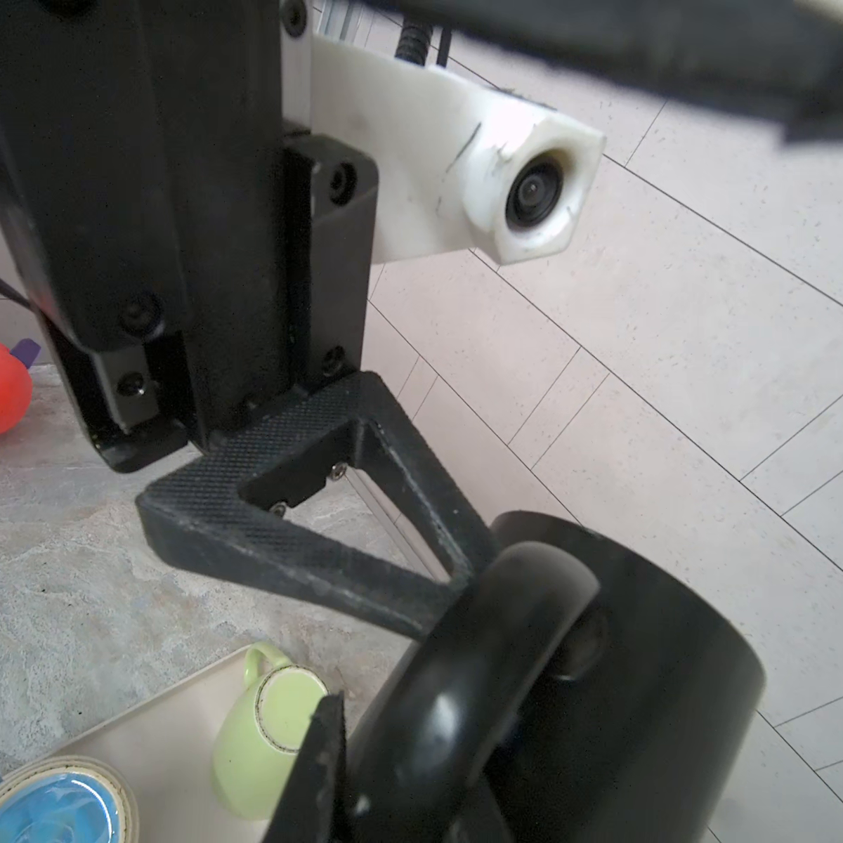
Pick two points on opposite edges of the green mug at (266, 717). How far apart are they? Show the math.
Actual span ≈ 12.1 cm
Edges: (226, 807), (292, 661)
Span in the image = √((292 - 226)² + (807 - 661)²) = 160 px
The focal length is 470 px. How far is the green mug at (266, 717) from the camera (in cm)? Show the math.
Distance from the camera = focal length × actual span / span in the image = 470 × 12.1 / 160 = 35.5 cm
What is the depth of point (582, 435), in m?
0.481
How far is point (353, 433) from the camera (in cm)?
11.7
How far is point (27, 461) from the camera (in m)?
0.507
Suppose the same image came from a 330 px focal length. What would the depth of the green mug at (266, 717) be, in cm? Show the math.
Distance from the camera = focal length × actual span / span in the image = 330 × 12.1 / 160 = 25.0 cm
